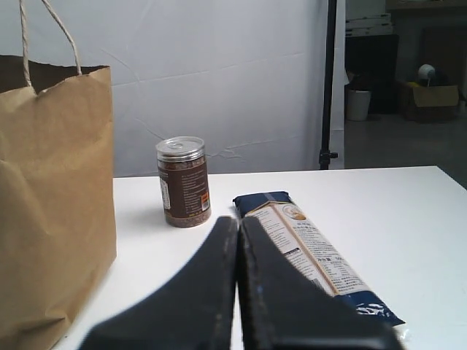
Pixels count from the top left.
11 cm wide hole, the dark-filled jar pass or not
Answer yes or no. yes
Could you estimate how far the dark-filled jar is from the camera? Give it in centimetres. It's roughly 51.5 cm from the lens.
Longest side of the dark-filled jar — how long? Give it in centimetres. I make the dark-filled jar about 14.0 cm.
